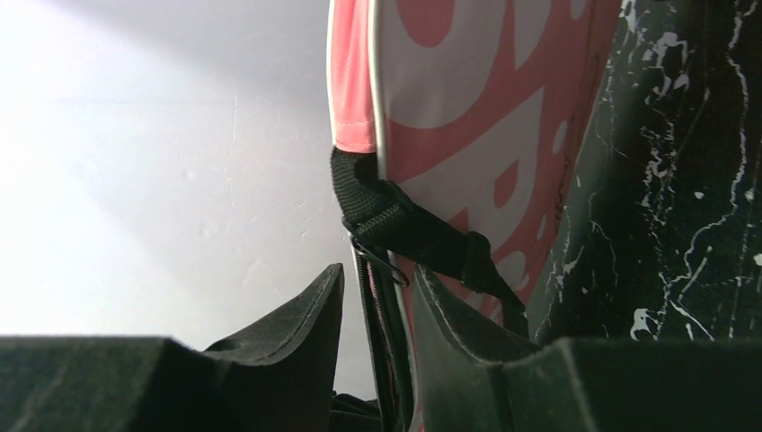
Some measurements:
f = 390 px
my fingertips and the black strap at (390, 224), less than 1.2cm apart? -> no
